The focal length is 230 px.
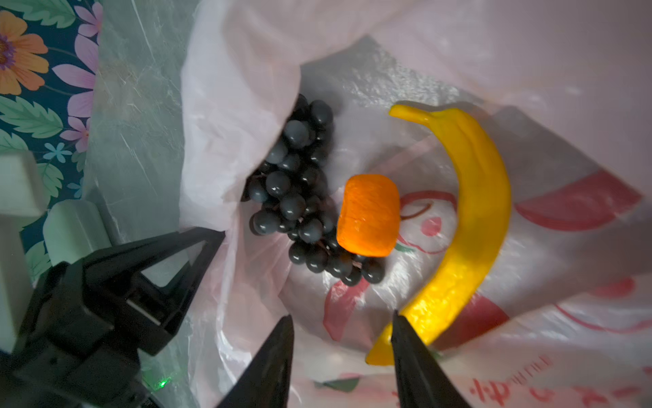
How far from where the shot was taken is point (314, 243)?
0.181 metres

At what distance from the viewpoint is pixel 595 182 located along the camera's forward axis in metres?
0.138

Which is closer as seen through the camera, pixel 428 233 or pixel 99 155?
pixel 428 233

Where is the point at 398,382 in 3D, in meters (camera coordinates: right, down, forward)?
(0.022, 0.065, 0.086)

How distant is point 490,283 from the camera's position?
16.0 cm

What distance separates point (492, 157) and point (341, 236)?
10.3cm

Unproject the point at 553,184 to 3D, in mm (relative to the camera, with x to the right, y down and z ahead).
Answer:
(135, -8, 146)

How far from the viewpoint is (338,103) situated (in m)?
0.197

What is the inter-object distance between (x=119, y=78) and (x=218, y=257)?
32.6 centimetres

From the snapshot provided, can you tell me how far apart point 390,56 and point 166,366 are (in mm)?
427

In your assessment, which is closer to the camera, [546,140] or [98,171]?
[546,140]

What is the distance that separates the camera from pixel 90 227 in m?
0.330

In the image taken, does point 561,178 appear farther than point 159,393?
No

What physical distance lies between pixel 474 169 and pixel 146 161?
0.383 m

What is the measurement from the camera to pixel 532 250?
0.150 meters

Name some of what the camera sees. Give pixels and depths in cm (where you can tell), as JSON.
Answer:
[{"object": "orange", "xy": [368, 215], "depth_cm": 14.5}, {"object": "banana", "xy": [473, 197], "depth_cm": 13.9}, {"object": "plastic bag", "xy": [247, 70]}]

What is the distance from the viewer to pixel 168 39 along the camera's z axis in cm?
28.3

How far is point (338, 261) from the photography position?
0.170 meters
